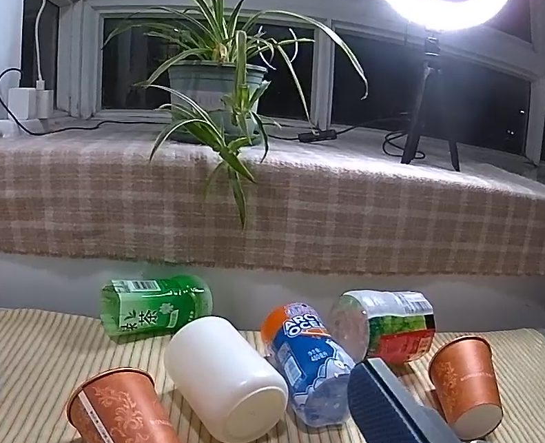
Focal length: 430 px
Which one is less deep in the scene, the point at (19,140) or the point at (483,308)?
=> The point at (19,140) and the point at (483,308) differ in depth, and the closer of them is the point at (19,140).
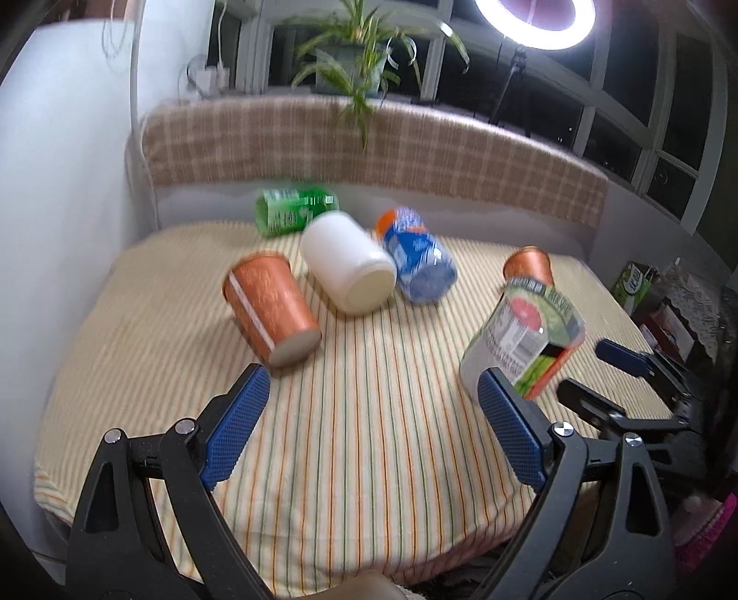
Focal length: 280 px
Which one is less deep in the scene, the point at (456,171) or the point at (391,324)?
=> The point at (456,171) and the point at (391,324) differ in depth, and the closer of them is the point at (391,324).
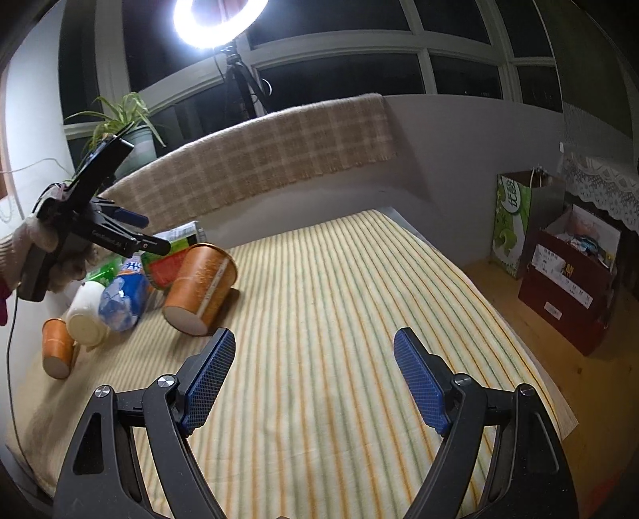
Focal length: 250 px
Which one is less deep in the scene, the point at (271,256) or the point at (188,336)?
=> The point at (271,256) and the point at (188,336) differ in depth, and the closer of them is the point at (188,336).
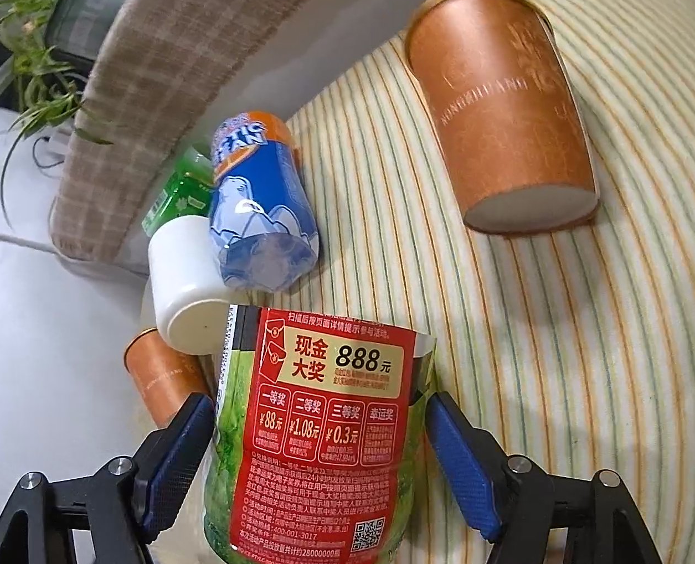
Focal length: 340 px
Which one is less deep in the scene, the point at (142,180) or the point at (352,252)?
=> The point at (142,180) and the point at (352,252) differ in depth, and the closer of them is the point at (352,252).
